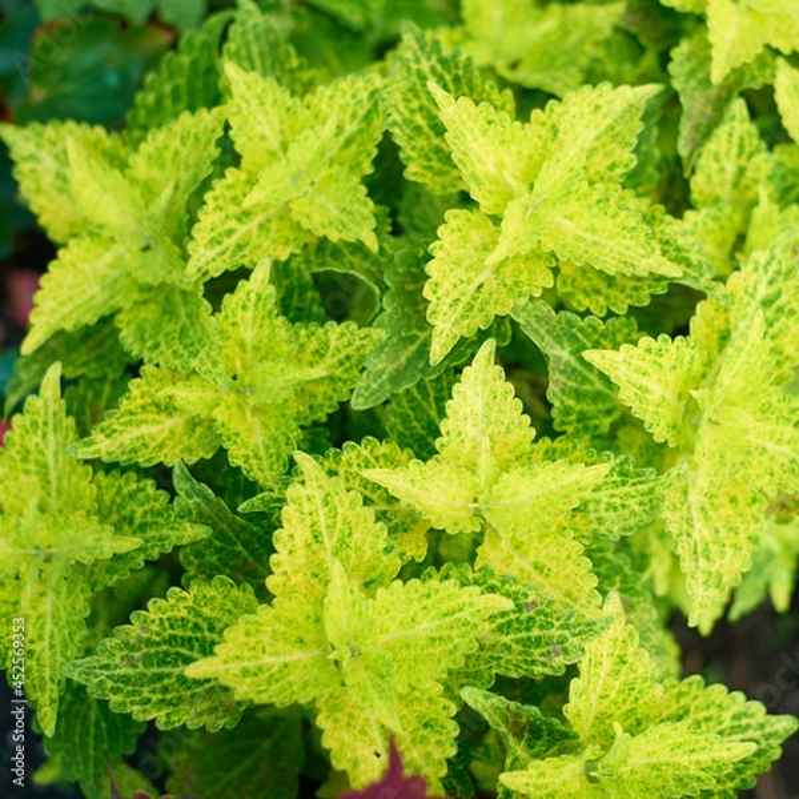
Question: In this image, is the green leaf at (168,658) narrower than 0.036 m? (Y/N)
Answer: N.

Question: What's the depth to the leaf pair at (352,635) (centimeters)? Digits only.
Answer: 47.0

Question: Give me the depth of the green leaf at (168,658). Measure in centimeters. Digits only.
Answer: 48.9

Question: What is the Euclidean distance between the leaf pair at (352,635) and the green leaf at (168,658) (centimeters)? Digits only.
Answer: 6.4

